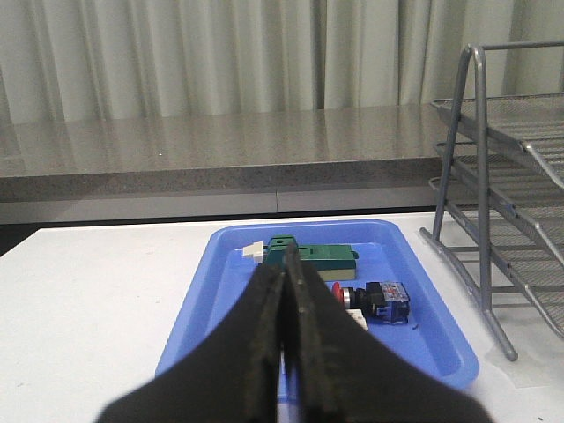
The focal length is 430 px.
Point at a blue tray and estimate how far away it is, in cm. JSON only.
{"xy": [432, 343], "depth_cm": 39.9}
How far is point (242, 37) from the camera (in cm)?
120.6
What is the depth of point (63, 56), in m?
1.22
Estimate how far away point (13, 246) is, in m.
0.75
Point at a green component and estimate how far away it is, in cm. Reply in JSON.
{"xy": [333, 260], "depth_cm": 51.9}
